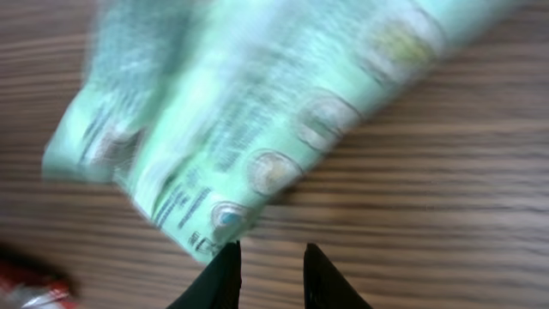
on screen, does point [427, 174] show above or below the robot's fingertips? above
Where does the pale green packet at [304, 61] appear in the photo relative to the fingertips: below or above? above
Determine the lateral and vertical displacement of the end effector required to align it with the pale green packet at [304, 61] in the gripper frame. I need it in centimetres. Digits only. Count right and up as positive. [0.9, 6.2]
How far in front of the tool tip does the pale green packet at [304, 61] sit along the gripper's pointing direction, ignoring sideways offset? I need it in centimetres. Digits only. 1.0
